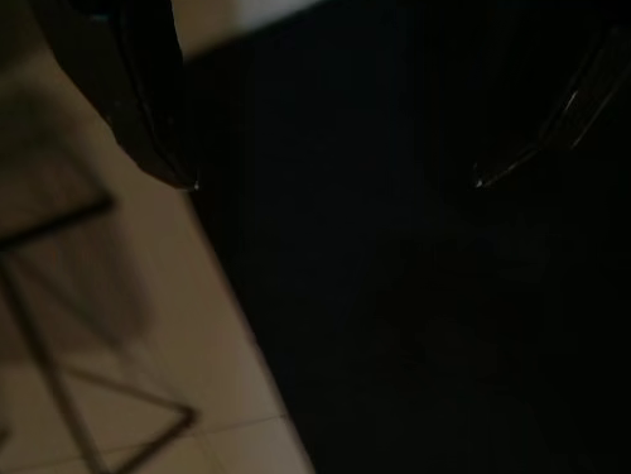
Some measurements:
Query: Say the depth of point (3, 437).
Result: 31.1 inches
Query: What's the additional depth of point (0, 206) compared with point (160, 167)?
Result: 27.6 inches
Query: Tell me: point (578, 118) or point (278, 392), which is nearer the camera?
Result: point (578, 118)
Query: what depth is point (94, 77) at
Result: 2.9 inches
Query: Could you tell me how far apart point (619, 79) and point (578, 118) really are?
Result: 0.3 inches
